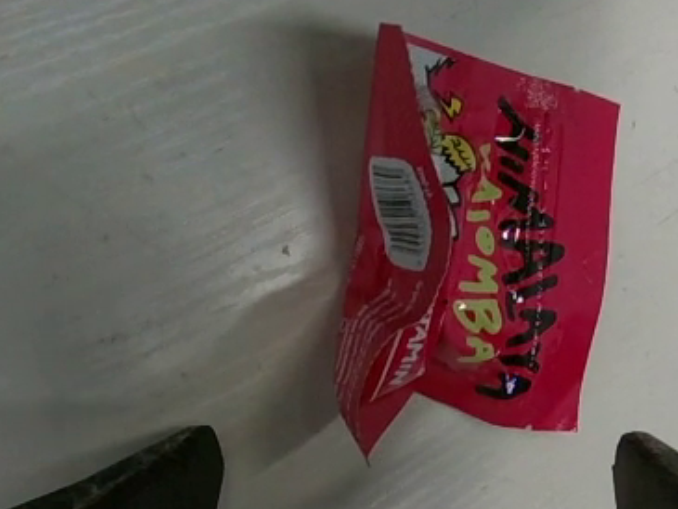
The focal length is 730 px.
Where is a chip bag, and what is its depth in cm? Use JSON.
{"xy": [472, 307], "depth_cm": 16.8}
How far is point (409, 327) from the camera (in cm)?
13.9
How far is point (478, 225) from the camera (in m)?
0.172
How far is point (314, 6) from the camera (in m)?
0.146
